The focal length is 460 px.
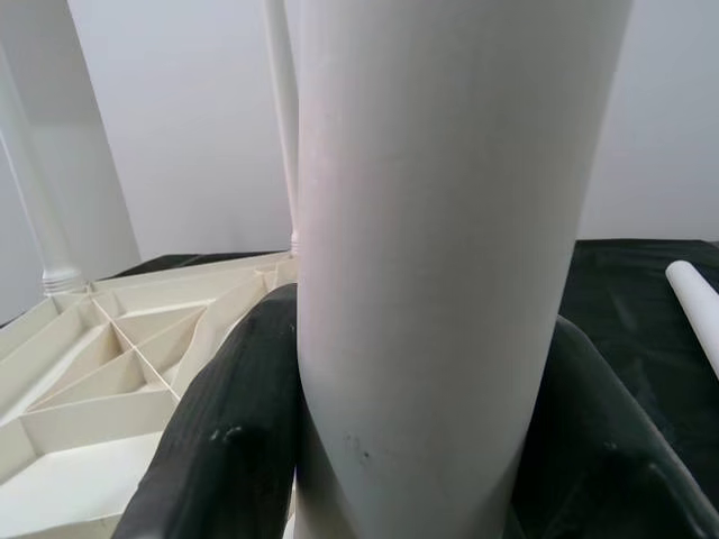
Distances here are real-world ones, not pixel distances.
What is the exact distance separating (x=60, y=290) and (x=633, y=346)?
63.9cm

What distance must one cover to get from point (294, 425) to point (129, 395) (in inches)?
12.58

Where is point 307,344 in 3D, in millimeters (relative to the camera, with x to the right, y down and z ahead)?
(-7, 11, 61)

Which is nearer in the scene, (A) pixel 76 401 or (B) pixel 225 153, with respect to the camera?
(A) pixel 76 401

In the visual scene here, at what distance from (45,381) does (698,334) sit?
1.876ft

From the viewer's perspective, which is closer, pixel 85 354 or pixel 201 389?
pixel 201 389

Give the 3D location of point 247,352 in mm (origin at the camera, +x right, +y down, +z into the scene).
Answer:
(-15, 12, 63)

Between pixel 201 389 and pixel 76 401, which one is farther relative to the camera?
pixel 76 401

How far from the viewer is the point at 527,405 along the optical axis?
0.199 feet

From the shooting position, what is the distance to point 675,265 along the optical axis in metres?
0.488

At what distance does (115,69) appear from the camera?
826mm

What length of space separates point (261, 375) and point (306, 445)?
1.3 centimetres

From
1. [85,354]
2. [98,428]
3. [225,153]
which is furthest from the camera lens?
[225,153]

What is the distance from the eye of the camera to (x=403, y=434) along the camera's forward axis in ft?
0.187

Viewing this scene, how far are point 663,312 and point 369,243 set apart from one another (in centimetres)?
47.7

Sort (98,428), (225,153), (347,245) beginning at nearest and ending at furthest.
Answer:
(347,245), (98,428), (225,153)

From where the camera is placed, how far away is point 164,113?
2.696 ft

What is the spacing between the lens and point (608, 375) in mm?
61

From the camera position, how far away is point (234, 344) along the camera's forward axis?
6.6cm

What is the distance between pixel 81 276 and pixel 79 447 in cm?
31.2

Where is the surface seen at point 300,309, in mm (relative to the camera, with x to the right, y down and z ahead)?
(-8, 6, 63)

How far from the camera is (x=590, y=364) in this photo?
0.062 metres

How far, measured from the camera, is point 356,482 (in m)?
0.061
